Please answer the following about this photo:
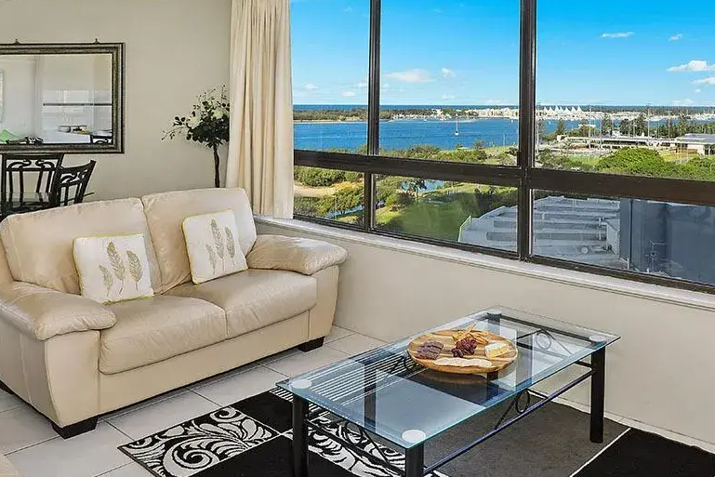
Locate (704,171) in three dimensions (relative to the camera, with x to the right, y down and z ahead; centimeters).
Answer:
(160, -31, 321)

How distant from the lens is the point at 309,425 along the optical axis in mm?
2846

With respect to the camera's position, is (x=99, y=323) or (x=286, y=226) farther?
(x=286, y=226)

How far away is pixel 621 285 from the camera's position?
3.41 metres

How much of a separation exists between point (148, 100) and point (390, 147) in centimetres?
256

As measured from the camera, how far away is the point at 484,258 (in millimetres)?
4067

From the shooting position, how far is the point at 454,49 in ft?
14.2

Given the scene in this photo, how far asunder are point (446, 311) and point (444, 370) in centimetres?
136

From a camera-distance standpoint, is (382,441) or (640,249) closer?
(382,441)

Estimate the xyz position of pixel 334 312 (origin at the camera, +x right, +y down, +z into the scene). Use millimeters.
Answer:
(-135, 458, 4628)

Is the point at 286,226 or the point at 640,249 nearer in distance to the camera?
the point at 640,249

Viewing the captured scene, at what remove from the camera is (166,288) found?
13.8 ft

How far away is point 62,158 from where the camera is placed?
6202mm

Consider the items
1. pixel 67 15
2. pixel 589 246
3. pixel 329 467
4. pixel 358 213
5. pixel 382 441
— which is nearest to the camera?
pixel 382 441

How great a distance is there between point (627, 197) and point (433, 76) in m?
1.55

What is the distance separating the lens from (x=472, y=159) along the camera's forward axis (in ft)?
13.8

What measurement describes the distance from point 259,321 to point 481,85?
6.06 ft

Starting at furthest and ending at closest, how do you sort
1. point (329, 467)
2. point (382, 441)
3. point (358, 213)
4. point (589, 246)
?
1. point (358, 213)
2. point (589, 246)
3. point (329, 467)
4. point (382, 441)

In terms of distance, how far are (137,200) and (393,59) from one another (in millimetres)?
1817

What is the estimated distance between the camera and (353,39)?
4.93 metres

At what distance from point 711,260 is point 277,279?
2286mm

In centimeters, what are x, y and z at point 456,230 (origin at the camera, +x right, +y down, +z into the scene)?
(61, -6, 438)

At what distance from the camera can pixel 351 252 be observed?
15.5ft
